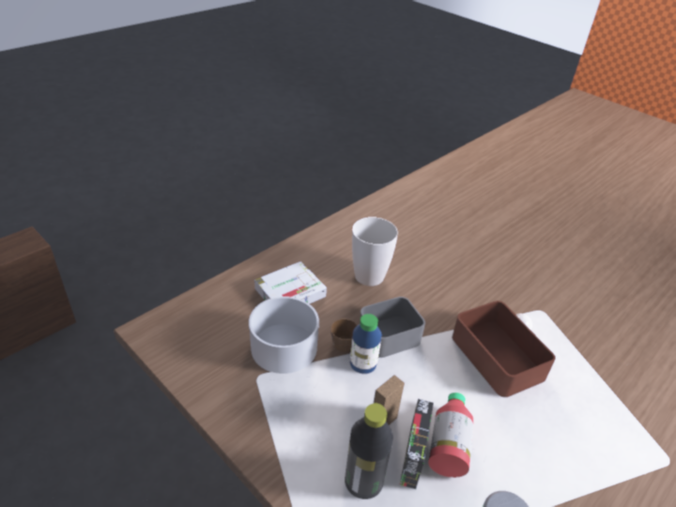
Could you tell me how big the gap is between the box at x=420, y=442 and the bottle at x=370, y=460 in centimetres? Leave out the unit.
2.5
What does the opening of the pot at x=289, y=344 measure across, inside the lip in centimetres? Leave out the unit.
12.1
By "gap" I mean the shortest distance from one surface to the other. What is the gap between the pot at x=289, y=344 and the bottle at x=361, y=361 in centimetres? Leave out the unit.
6.5
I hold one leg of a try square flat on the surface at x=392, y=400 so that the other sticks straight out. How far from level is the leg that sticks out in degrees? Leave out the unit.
0
